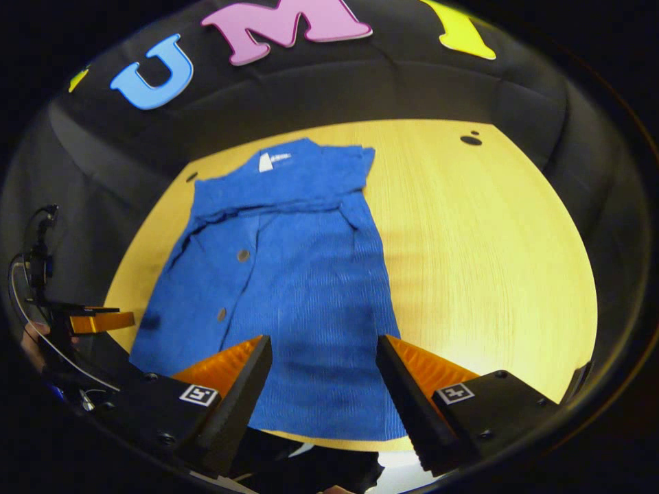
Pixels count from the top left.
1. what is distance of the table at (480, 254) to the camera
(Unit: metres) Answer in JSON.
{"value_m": 0.241}
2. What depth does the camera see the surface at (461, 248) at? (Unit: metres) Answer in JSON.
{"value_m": 0.255}
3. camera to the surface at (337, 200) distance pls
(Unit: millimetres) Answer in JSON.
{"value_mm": 345}
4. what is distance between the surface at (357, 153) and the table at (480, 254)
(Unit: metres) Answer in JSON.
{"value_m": 0.334}
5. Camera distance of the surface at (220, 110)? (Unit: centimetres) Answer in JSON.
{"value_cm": 49.2}
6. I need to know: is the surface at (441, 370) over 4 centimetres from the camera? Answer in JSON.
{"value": true}
